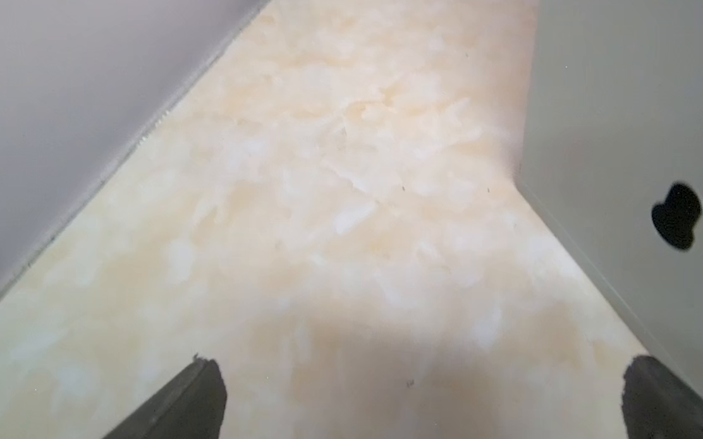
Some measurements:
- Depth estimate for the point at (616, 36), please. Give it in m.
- 0.107 meters
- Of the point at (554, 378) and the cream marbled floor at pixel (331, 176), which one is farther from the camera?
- The cream marbled floor at pixel (331, 176)
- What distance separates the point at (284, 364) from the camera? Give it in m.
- 0.189 meters
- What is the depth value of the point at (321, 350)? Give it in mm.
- 189 millimeters
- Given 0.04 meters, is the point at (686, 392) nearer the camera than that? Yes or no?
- No
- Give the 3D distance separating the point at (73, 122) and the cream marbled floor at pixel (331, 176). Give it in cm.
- 20.7 centimeters
